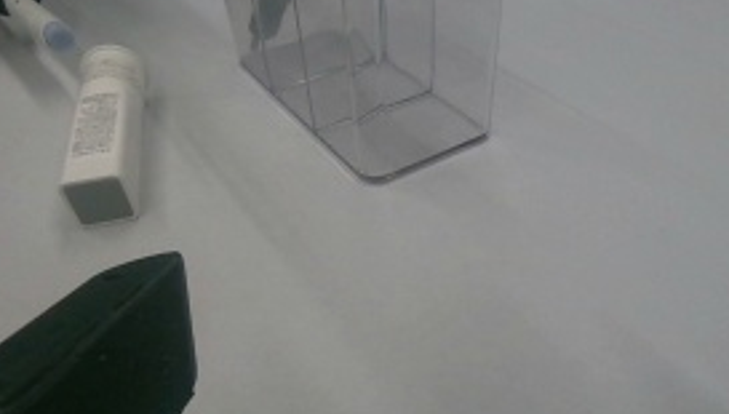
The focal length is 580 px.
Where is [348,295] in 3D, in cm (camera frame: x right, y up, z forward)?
(-0.4, -2.6, 17.2)

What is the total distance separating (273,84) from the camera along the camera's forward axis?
0.839 feet

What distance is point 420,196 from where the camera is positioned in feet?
0.676

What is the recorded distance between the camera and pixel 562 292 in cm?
16.8

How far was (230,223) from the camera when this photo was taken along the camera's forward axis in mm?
200

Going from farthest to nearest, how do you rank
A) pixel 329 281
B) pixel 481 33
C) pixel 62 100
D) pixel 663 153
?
pixel 62 100 > pixel 663 153 > pixel 481 33 > pixel 329 281

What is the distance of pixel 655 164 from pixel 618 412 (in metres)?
0.114

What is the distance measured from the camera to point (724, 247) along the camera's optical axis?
0.179 meters

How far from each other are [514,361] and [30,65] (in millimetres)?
275

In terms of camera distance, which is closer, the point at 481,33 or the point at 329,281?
the point at 329,281

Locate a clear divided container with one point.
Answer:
(375, 36)

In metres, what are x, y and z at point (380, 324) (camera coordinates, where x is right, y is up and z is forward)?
(0.005, -0.033, 0.162)

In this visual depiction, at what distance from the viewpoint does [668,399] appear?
0.138m

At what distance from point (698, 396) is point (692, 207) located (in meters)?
0.080

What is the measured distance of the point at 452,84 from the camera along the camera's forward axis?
206 mm

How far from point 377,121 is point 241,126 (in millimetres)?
73

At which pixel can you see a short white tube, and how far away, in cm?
(100, 137), 20.5 cm

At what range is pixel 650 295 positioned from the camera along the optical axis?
0.544ft

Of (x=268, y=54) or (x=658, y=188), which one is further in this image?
(x=268, y=54)

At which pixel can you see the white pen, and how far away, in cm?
(38,28), 27.5 cm
